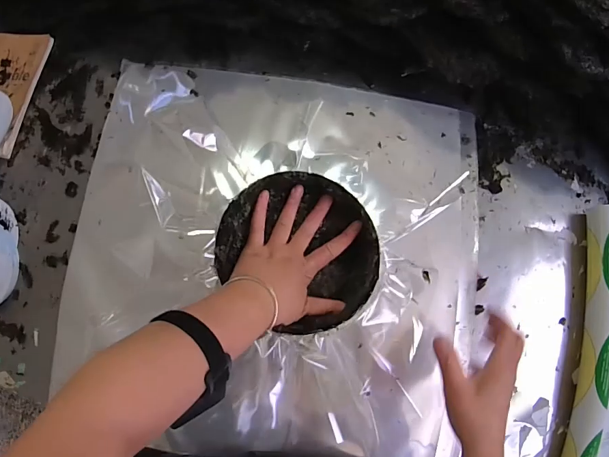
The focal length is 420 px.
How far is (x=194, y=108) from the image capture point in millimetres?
521

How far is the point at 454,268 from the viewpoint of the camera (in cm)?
54.3

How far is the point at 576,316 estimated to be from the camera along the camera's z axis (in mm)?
570

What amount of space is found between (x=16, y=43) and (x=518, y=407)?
0.95m

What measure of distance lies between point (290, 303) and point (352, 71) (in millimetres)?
350

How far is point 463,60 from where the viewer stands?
0.52 meters

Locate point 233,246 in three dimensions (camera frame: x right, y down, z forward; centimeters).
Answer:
(-7.7, 2.0, 45.9)

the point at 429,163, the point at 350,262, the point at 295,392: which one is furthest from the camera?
the point at 429,163

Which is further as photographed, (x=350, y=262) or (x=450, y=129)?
(x=450, y=129)

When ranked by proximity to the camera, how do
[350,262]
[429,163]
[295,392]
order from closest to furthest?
[295,392], [350,262], [429,163]

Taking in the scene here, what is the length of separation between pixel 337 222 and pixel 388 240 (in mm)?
67

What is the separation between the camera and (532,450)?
0.53 m

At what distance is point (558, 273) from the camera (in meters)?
0.58

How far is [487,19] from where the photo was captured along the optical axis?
0.46m

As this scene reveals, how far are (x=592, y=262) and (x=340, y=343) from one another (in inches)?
17.86

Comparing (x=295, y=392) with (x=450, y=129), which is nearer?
(x=295, y=392)

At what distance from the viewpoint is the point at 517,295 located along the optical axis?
1.844 feet

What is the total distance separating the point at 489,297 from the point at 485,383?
22.9 cm

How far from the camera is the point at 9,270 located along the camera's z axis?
0.44 meters

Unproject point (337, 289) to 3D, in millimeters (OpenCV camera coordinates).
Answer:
(38, 70, 480)

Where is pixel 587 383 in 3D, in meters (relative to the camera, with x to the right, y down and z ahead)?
(0.443, 0.249, 0.512)

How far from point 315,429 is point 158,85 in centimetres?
47.5
